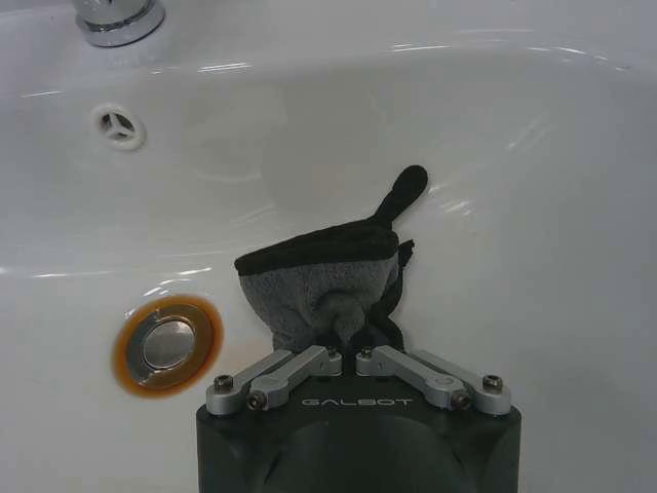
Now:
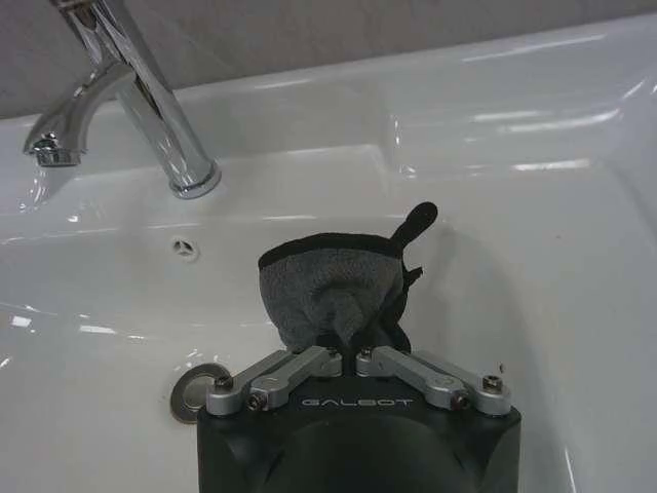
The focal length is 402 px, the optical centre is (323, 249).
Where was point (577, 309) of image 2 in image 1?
out of view
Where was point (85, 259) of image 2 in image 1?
out of view
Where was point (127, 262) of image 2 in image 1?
[24, 157]
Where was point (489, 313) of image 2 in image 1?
out of view
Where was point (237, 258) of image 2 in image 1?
[209, 138]
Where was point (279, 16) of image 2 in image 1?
out of view
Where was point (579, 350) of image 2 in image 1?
out of view
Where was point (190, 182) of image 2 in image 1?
[115, 17]
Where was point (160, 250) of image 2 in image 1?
[78, 132]
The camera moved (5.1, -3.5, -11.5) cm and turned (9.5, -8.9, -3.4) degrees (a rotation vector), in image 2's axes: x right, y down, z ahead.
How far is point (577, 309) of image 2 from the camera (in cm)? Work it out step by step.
Match in image 1: out of view, so can't triangulate
Depth ≈ 21.7 cm
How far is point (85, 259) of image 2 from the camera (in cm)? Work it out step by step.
Match in image 1: out of view, so can't triangulate
Depth ≈ 39.5 cm
